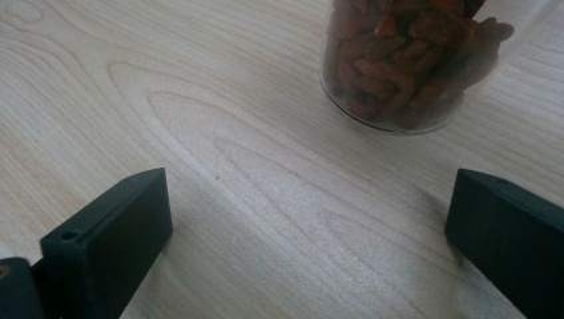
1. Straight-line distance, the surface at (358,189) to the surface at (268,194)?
Approximately 3.0 cm.
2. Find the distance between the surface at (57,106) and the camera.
Approximately 11.4 cm.
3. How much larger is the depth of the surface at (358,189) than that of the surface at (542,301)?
Approximately 4.0 cm.
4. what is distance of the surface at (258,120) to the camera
Approximately 11.0 cm.
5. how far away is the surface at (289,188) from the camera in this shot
Approximately 9.7 cm.
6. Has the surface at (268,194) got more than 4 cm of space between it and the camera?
Yes.
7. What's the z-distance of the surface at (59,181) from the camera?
Approximately 9.9 cm.
